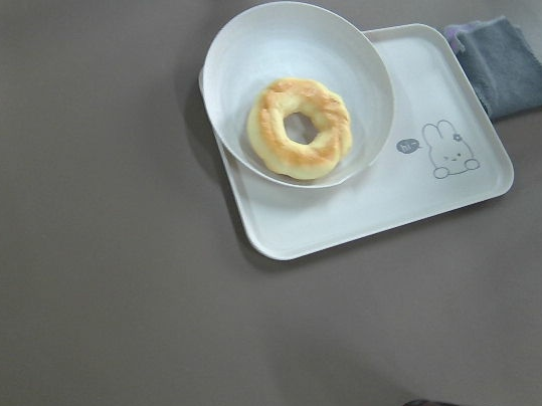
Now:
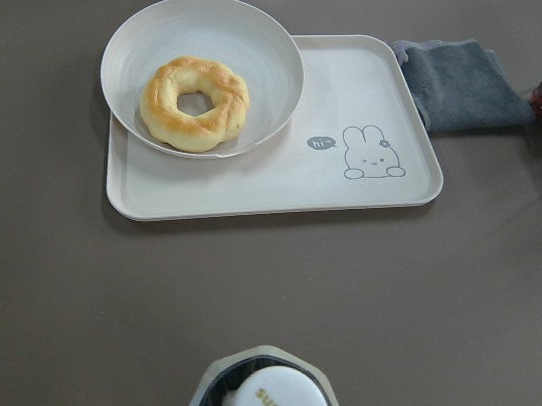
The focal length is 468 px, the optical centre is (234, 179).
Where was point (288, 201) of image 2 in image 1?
[398, 211]
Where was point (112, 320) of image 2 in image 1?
[293, 356]
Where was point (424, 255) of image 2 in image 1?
[509, 239]
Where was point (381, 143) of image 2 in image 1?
[454, 137]
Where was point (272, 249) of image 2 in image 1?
[397, 260]
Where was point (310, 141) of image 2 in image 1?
[398, 145]
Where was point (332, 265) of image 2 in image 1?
[446, 264]
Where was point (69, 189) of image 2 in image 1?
[208, 237]
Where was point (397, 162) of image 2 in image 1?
[471, 154]
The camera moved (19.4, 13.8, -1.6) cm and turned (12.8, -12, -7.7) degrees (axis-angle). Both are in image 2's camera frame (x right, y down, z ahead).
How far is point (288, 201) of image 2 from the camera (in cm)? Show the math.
In image 1: (398, 211)
Lens distortion: small
With the camera's turn undone = (398, 211) rotated by (-12.8, 12, 7.7) degrees = (516, 362)
Shift in x = 516 - 288 = 228 px
Pixels from centre = 516 - 234 = 282 px
Depth = (focal length * move right - pixels from centre * move ahead) / shift = (468 * 19.4 - 282 * (-1.6)) / 228 = (9079.2 - (-451.2)) / 228 = 9530.4 / 228 = 41.8 cm
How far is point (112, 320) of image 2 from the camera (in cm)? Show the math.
In image 1: (293, 356)
Lens distortion: small
With the camera's turn undone = (293, 356) rotated by (-12.8, 12, 7.7) degrees = (374, 517)
Shift in x = 374 - 112 = 262 px
Pixels from centre = 374 - 234 = 140 px
Depth = (focal length * move right - pixels from centre * move ahead) / shift = (468 * 19.4 - 140 * (-1.6)) / 262 = (9079.2 - (-224)) / 262 = 9303.2 / 262 = 35.5 cm
